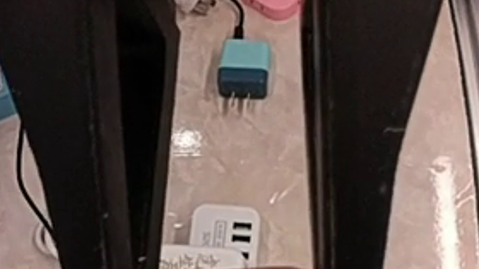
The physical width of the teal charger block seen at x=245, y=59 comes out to 0.040 m.
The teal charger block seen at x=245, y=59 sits 0.487 m from the camera.
